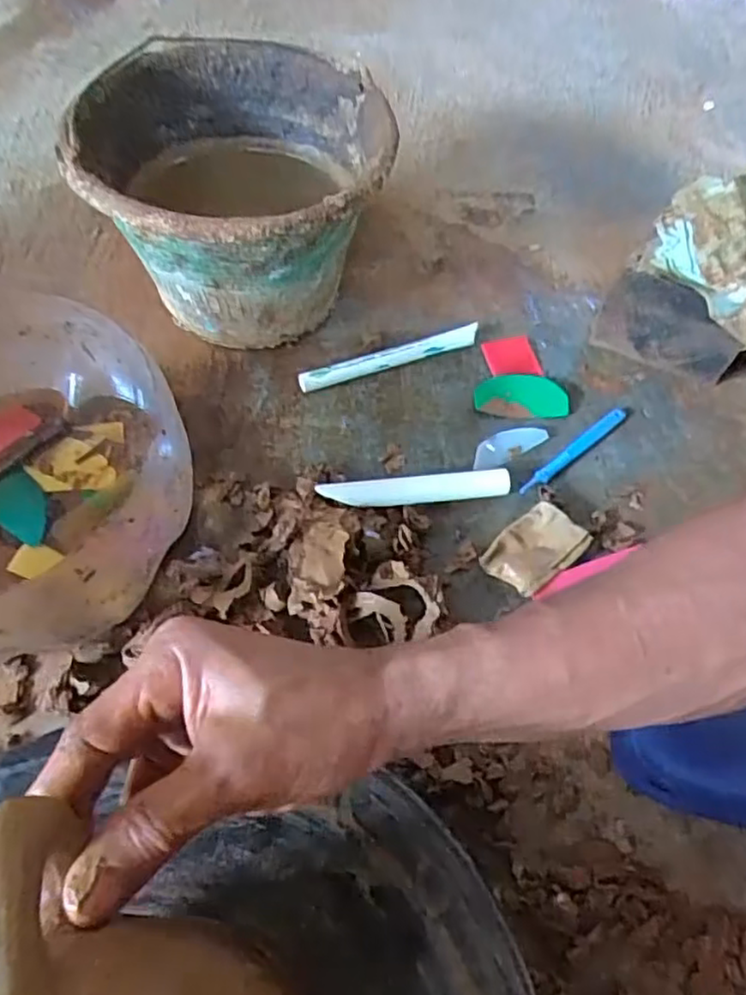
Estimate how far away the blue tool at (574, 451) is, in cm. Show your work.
Edges: (522, 494), (626, 408)
Actual span parallel to the image plane ≈ 11.4 cm
Span in pixels = sqrt((626 - 522)^2 + (494 - 408)^2) = 135 px
Focal length ≈ 680 px
Distance = focal length * actual span / span in pixels = 680 * 11.4 / 135 = 57.4 cm
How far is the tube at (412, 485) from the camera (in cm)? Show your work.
Edges: (322, 496), (511, 481)
Actual span parallel to the image plane ≈ 15.0 cm
Span in pixels = sqrt((511 - 322)^2 + (496 - 481)^2) = 190 px
Distance = focal length * actual span / span in pixels = 680 * 15.0 / 190 = 53.7 cm
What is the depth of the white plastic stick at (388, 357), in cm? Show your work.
Edges: (298, 384), (477, 331)
Actual span parallel to the image plane ≈ 17.1 cm
Span in pixels = sqrt((477 - 298)^2 + (384 - 331)^2) = 187 px
Distance = focal length * actual span / span in pixels = 680 * 17.1 / 187 = 62.2 cm
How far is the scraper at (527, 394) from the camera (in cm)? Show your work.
Edges: (473, 394), (570, 398)
Actual span parallel to the image plane ≈ 8.6 cm
Span in pixels = sqrt((570 - 473)^2 + (398 - 394)^2) = 97 px
Distance = focal length * actual span / span in pixels = 680 * 8.6 / 97 = 60.3 cm
